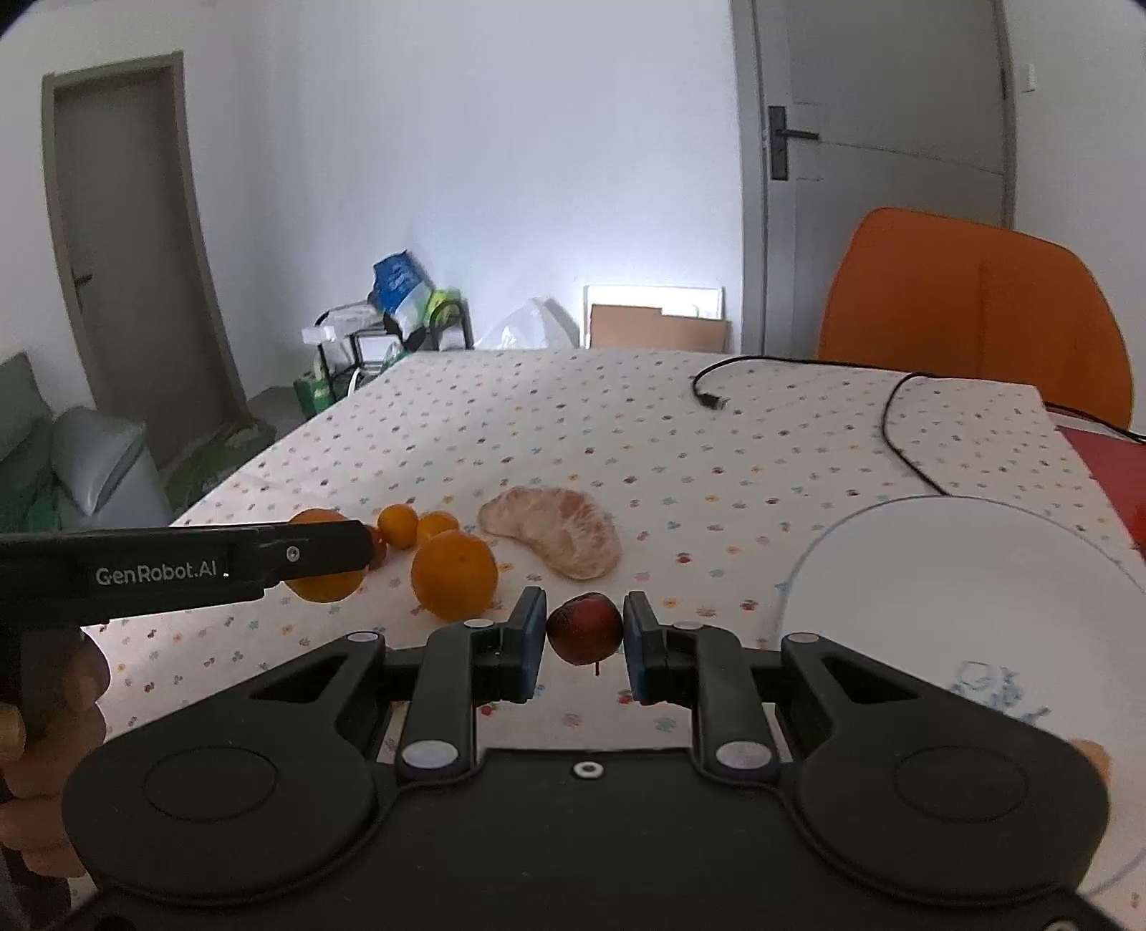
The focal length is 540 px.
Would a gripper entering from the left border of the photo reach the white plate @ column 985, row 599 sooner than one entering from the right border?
no
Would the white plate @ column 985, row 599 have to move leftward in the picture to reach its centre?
yes
